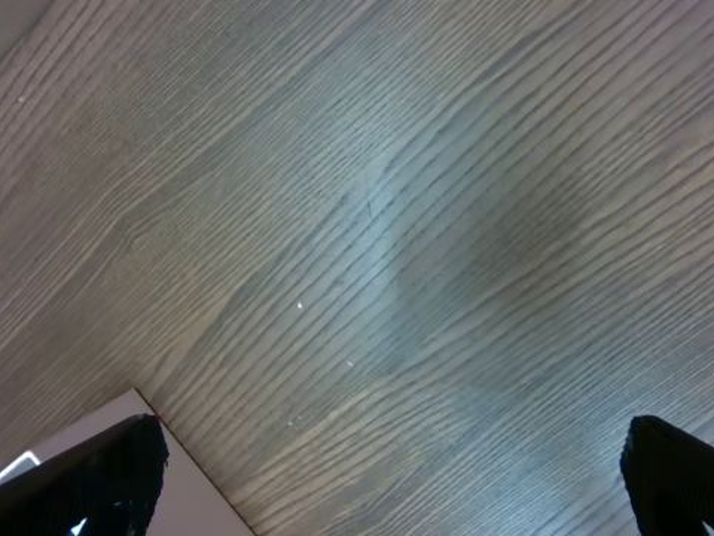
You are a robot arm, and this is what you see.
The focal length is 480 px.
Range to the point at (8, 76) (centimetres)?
38.9 cm.
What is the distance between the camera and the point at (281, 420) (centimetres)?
38.5 cm.
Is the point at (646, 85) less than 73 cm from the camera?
Yes.
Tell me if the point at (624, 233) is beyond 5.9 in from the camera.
Yes.
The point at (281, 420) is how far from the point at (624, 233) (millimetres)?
289 mm.
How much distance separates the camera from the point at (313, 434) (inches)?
15.0 in.
